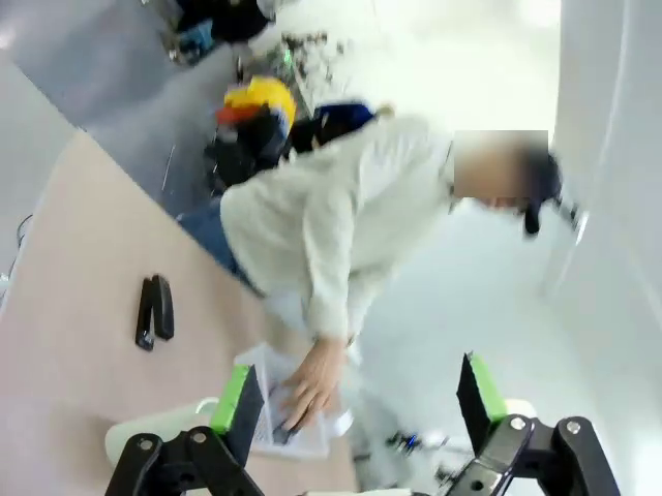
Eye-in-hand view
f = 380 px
Does the camera see the spot at pixel <606, 61> at a greater distance than the spot at pixel <473, 306>?
Answer:
Nope.
Does the camera see the spot at pixel <106, 464> at a greater distance than the spot at pixel <398, 216>?
Answer:
Nope.
Does the camera see the spot at pixel <416, 193> at a greater distance than the spot at pixel <305, 16>?
Answer:
Nope.
How far does the spot at pixel <482, 58> lie from the point of view of this shot, in m? Number only.
Answer:
3.24
